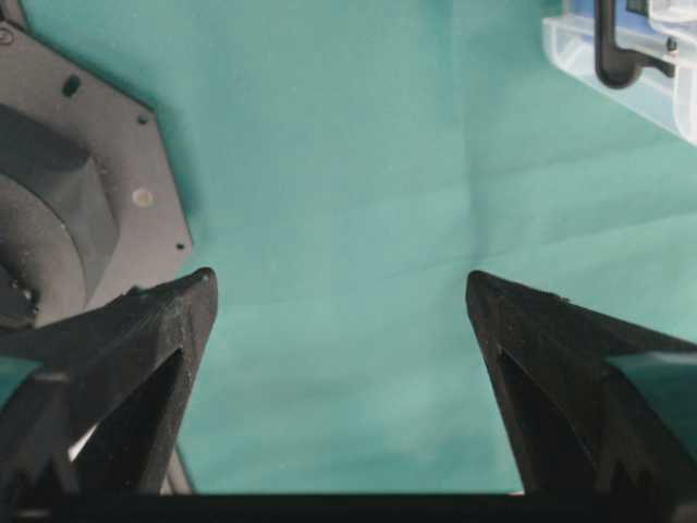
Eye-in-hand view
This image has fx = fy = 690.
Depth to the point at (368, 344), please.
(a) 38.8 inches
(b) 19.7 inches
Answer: b
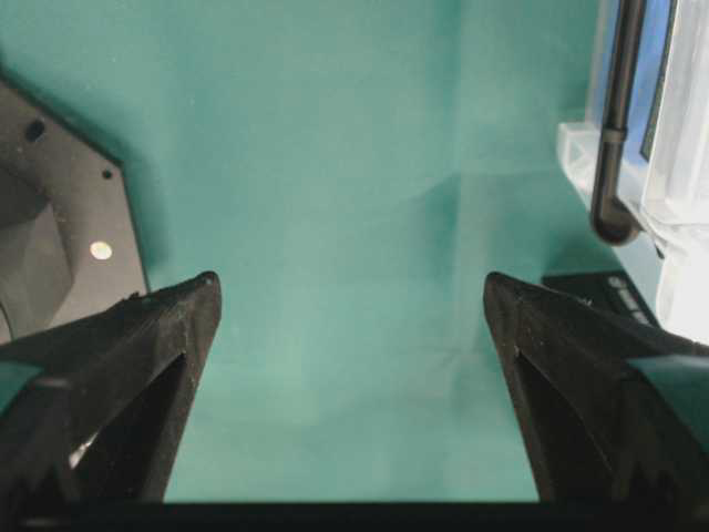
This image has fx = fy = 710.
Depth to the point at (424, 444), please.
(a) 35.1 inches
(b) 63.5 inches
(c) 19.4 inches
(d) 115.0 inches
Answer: c
